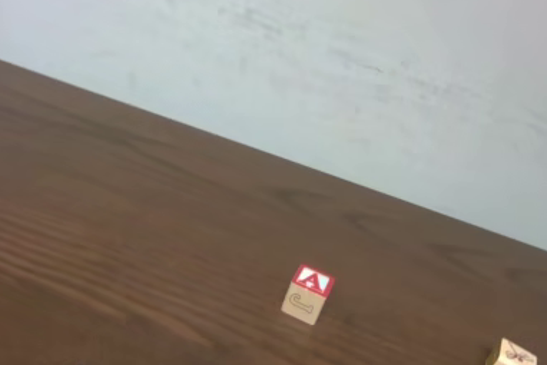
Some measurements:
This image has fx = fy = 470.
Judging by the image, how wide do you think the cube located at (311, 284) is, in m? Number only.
0.028
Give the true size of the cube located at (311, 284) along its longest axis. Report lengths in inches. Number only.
1.6
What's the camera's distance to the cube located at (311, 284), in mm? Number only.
362
